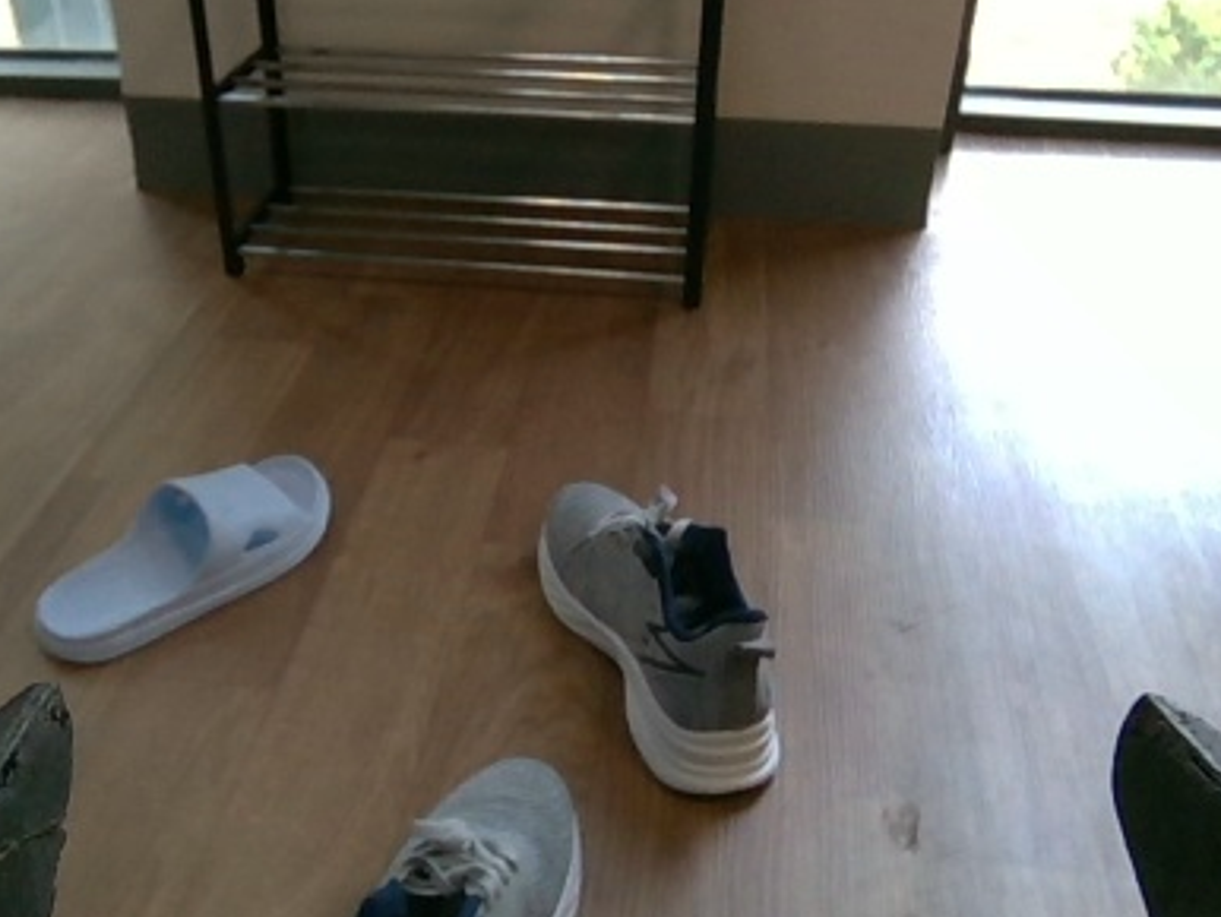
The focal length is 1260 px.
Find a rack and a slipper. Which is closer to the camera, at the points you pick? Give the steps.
Rack: pixel (640, 80), depth ≈ 136.2 cm
Slipper: pixel (213, 539), depth ≈ 86.5 cm
Compare the depths: 86.5 < 136.2
Closer to the camera: slipper
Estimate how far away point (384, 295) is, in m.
1.361
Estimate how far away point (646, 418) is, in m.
1.136
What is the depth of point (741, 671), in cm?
71.9
